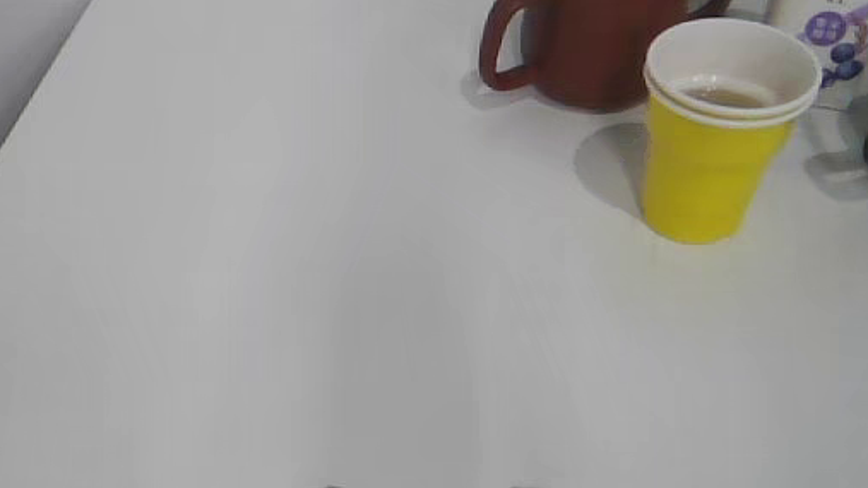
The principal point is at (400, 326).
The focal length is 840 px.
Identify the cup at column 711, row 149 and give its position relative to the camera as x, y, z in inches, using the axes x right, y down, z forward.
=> (5.2, -2.9, 14.0)
